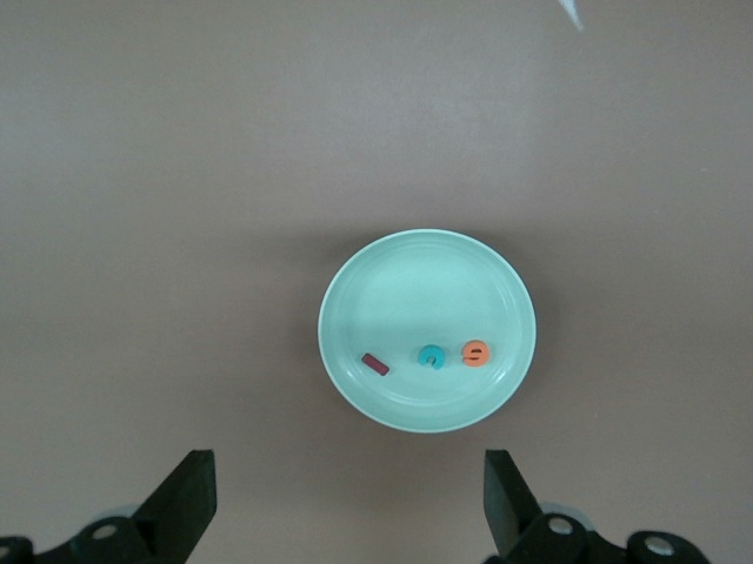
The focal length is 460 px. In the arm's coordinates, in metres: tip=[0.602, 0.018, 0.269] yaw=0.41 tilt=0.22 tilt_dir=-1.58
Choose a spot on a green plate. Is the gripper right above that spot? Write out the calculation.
Green plate: pixel (419, 288)
Spot straight below the gripper: (395, 271)
Offset right in the image ≈ 0.022 m
Offset up in the image ≈ -0.016 m
Image right, in the arm's axes = (cos(yaw), sin(yaw)) = (cos(0.41), sin(0.41)) = (0.917, 0.399)
Image up, in the arm's axes = (-sin(yaw), cos(yaw)) = (-0.399, 0.917)
Move = offset right · image right + offset up · image up = 0.022 · (0.917, 0.399) + (-0.016) · (-0.399, 0.917) = (0.027, -0.006) m
Target = tip + move = (0.602, 0.018) + (0.027, -0.006) = (0.629, 0.012) m
Length of the move = √(0.027² + (-0.006)²) = 0.028 m
Lined up (within 0.02 m)? 0.028 ≥ 0.02, so no
